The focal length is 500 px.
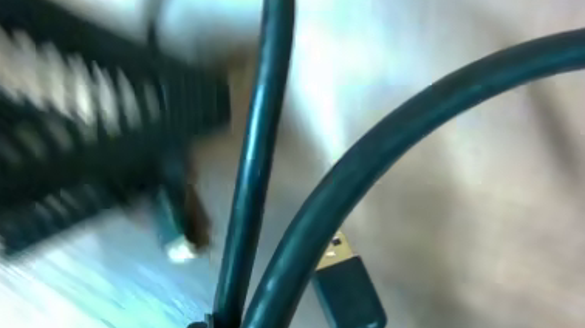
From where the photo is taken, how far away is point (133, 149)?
0.107m

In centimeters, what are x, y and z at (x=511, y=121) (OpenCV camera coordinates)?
(6.3, -1.3, 15.6)

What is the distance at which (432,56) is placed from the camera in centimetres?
16.6

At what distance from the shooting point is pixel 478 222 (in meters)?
0.159

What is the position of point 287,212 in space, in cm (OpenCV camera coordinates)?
(-0.3, 1.8, 18.4)

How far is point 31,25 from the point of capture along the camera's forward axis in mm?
94

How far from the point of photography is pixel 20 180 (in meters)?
0.093

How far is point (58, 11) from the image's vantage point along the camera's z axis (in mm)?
97

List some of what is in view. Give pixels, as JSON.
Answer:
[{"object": "cable", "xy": [262, 119]}]

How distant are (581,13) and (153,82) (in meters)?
0.121

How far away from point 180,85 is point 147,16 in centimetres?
12.1

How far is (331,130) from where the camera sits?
178 mm

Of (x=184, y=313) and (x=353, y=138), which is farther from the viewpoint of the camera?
(x=184, y=313)

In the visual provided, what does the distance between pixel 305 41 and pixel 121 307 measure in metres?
0.138

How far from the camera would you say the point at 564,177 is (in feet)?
0.493

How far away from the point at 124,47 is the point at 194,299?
0.405 feet

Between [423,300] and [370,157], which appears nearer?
[370,157]

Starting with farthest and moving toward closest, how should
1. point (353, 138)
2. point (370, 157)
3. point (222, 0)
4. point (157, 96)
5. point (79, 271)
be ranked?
point (79, 271) > point (222, 0) > point (353, 138) > point (157, 96) > point (370, 157)
